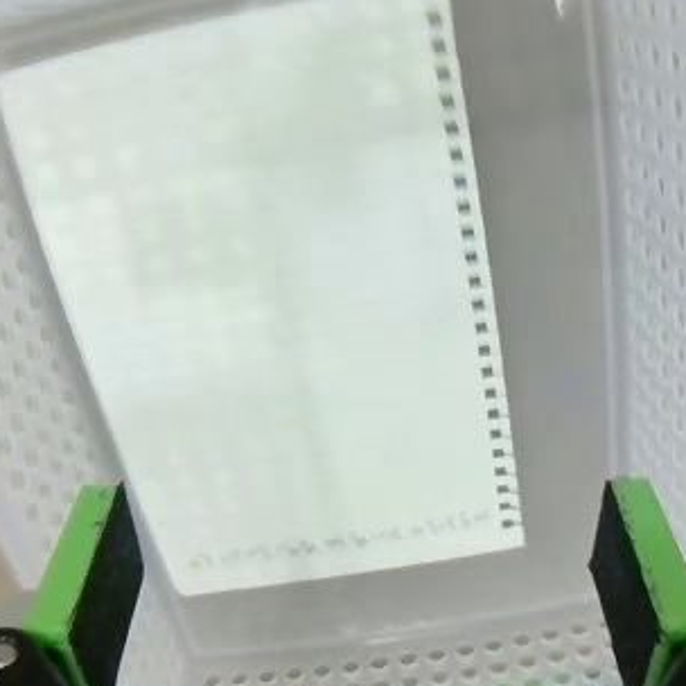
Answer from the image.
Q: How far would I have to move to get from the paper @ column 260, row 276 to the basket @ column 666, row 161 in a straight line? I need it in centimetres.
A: 12.9 centimetres
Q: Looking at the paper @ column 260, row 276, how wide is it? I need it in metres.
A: 0.139 metres
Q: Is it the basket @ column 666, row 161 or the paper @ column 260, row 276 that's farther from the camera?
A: The paper
